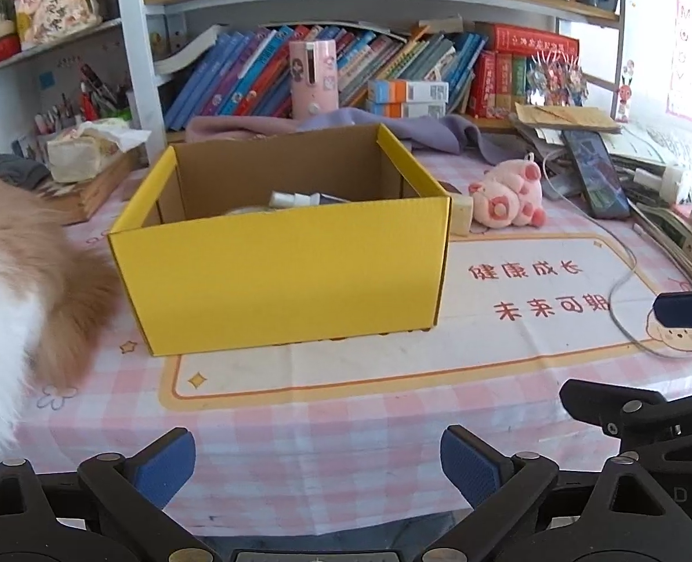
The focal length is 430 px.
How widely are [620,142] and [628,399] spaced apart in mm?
665

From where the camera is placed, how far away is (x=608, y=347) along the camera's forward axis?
33.2cm

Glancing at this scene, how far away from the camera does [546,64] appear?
2.406 ft

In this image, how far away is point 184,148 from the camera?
0.437 metres

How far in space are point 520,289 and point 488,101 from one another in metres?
0.583

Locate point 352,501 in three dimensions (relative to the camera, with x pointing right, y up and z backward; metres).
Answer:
(0.008, -0.184, -0.330)

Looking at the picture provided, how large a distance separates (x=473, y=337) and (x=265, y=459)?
191 mm

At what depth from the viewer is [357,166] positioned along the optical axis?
477 millimetres

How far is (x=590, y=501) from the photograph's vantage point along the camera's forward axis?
66 millimetres

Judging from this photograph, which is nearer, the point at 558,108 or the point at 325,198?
the point at 325,198

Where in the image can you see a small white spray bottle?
(295, 198)

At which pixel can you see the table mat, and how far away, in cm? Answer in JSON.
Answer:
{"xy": [539, 334], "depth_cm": 34.8}

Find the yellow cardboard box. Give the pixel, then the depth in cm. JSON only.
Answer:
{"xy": [283, 282], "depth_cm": 30.4}

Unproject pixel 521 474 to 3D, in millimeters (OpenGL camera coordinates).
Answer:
(38, -40, -81)

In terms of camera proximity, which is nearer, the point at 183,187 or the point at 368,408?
the point at 368,408

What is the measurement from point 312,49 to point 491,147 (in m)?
0.344

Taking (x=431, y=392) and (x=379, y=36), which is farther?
(x=379, y=36)

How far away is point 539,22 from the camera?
87.6 centimetres

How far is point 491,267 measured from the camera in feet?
1.414

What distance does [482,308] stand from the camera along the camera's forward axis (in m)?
0.377

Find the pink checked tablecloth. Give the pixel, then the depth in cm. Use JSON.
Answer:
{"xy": [318, 427], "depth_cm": 27.8}
